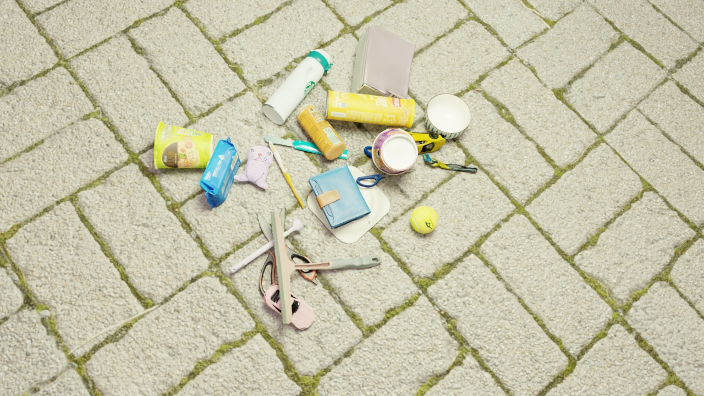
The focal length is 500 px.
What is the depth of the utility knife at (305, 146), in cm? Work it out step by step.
Edge pixels: (264, 138), (347, 154)
True size across the line of sight: about 21.1 cm
Size in the image = sqrt((347 - 264)^2 + (154 - 138)^2) = 85 px
Distance from the camera = focal length * true size / size in the image = 500 * 21.1 / 85 = 124.1 cm
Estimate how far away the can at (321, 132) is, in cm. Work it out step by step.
Edge pixels: (302, 108), (339, 156)
True size across the line of sight: about 14.9 cm
Size in the image = sqrt((339 - 302)^2 + (156 - 108)^2) = 61 px
Distance from the camera = focal length * true size / size in the image = 500 * 14.9 / 61 = 122.1 cm
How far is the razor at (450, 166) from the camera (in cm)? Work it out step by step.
Edge pixels: (423, 156), (476, 171)
True size across the line of sight: about 14.0 cm
Size in the image = sqrt((476 - 423)^2 + (171 - 156)^2) = 55 px
Distance from the camera = focal length * true size / size in the image = 500 * 14.0 / 55 = 127.3 cm
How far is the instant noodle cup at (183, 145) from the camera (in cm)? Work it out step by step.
Edge pixels: (153, 147), (213, 147)
True size across the line of sight: about 13.9 cm
Size in the image = 213 - 153 = 60 px
Distance from the camera = focal length * true size / size in the image = 500 * 13.9 / 60 = 115.8 cm
